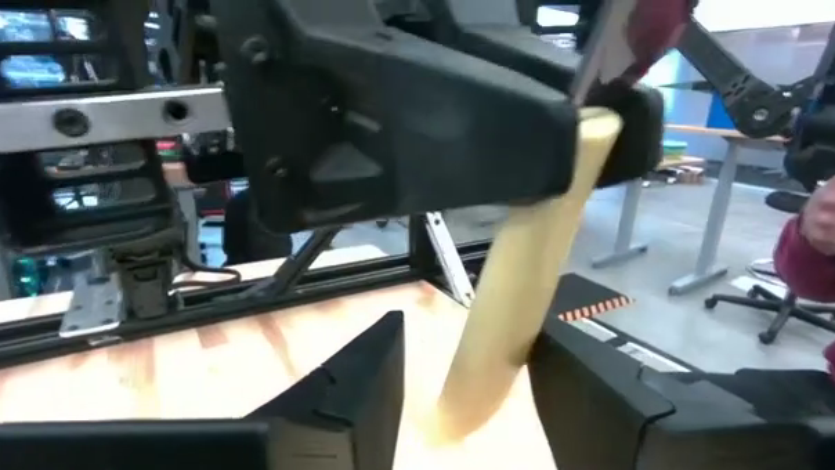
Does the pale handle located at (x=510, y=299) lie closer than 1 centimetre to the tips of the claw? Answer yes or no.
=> No
